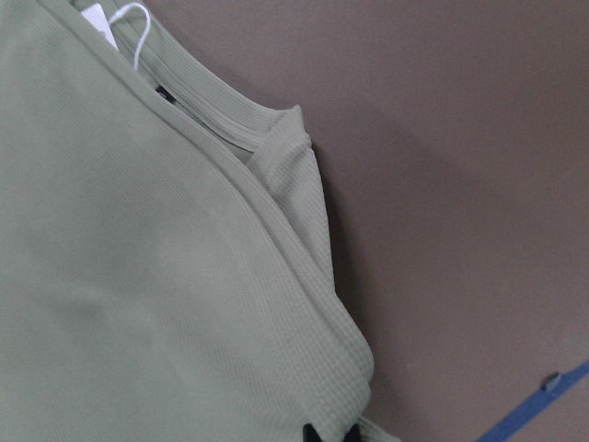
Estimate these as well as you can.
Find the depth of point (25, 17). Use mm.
about 267 mm
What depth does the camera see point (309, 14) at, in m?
about 0.247 m
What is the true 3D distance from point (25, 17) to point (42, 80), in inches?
about 1.6 in
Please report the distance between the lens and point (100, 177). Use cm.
about 26.6 cm
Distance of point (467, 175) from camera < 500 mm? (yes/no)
yes
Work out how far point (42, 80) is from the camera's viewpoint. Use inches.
about 10.6 in
